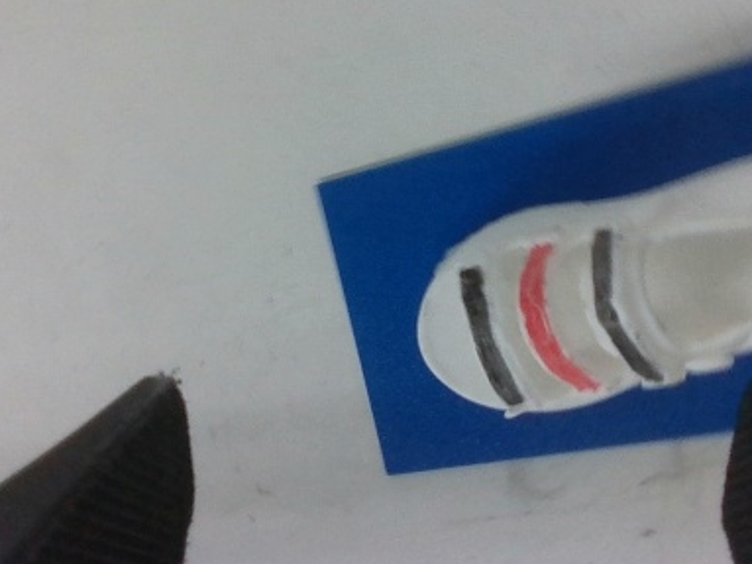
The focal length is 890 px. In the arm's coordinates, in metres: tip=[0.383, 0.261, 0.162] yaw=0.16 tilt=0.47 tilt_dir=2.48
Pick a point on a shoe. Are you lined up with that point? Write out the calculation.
Shoe: pixel (599, 297)
Where the gripper would land: (577, 343)
Offset right in the picture ≈ 0.006 m
Offset up in the picture ≈ 0.012 m
Picture right, in the arm's axes = (cos(yaw), sin(yaw)) = (cos(0.16), sin(0.16)) = (0.987, 0.159)
Picture up, in the arm's axes = (-sin(yaw), cos(yaw)) = (-0.159, 0.987)
Move = offset right × picture right + offset up × picture up = 0.006 × (0.987, 0.159) + 0.012 × (-0.159, 0.987) = (0.004, 0.013) m
Target = tip + move = (0.383, 0.261) + (0.004, 0.013) = (0.387, 0.274) m
Length of the move = √(0.004² + 0.013²) = 0.014 m
Lined up (within 0.02 m)? 0.014 < 0.02, so yes
